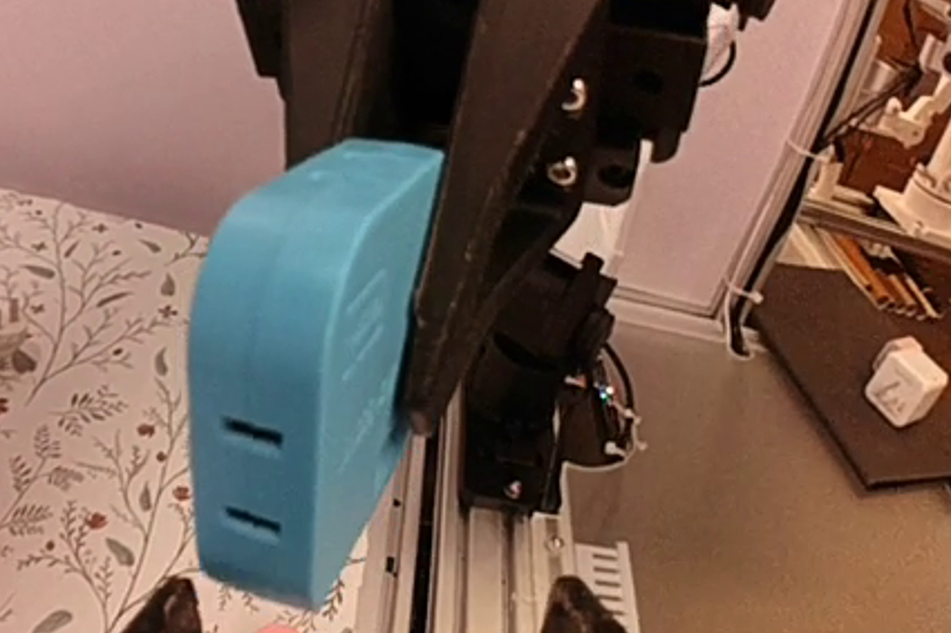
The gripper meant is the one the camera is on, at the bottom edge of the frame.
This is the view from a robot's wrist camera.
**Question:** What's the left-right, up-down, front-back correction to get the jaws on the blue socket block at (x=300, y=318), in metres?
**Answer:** 0.007 left, then 0.046 up, then 0.003 forward

